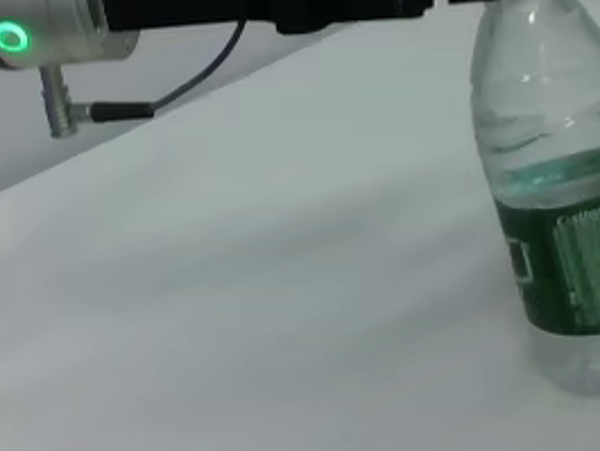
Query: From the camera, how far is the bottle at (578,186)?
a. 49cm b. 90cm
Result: a.
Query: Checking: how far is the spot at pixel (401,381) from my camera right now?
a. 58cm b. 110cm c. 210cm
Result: a.
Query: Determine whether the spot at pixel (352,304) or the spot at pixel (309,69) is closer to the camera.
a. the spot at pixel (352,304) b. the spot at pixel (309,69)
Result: a.
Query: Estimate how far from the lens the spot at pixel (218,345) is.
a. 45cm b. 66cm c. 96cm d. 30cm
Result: b.
